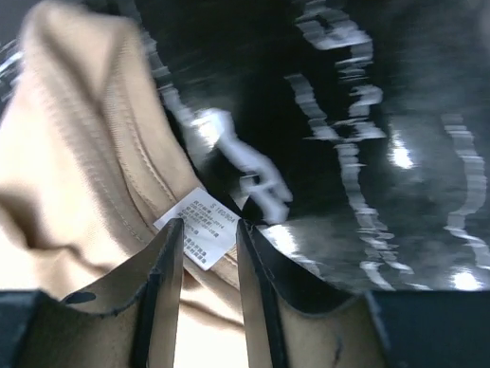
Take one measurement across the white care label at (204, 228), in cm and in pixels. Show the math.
Physical span ≈ 3.0 cm
Edge pixels: (177, 204), (229, 251)
Apparent span = √((229 − 177)² + (251 − 204)²) = 70 px
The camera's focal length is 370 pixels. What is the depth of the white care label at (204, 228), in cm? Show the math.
Depth = focal length × physical span ÷ apparent span = 370 × 3.0 ÷ 70 = 15.9 cm
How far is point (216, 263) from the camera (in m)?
0.16
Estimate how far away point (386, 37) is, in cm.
10.6
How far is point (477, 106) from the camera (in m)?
0.11
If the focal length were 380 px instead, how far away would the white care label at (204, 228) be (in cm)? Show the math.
Depth = focal length × physical span ÷ apparent span = 380 × 3.0 ÷ 70 = 16.3 cm
